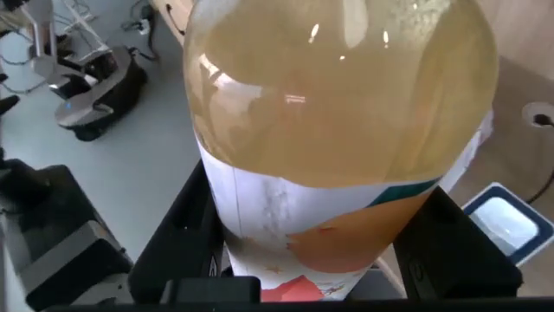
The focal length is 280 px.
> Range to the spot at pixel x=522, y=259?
around 37.5 cm
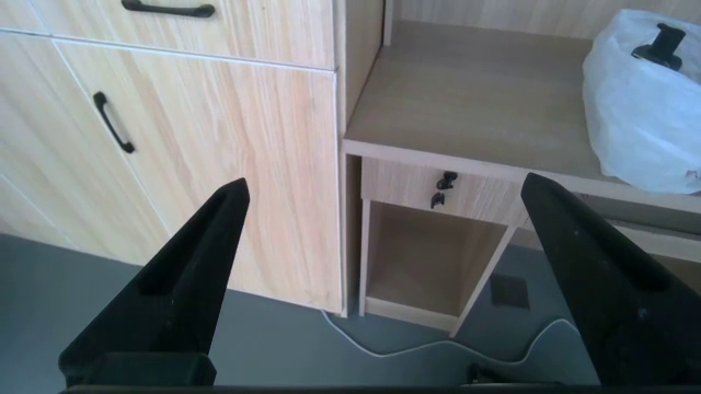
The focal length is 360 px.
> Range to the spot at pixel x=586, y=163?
around 50.0 cm
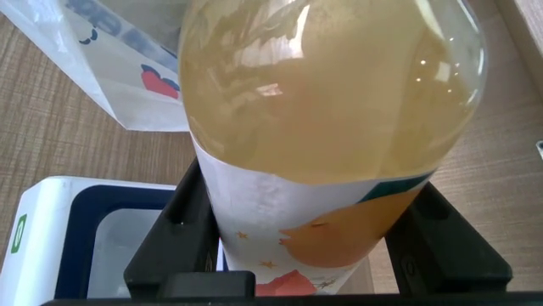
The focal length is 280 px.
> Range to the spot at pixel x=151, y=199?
around 19.7 cm
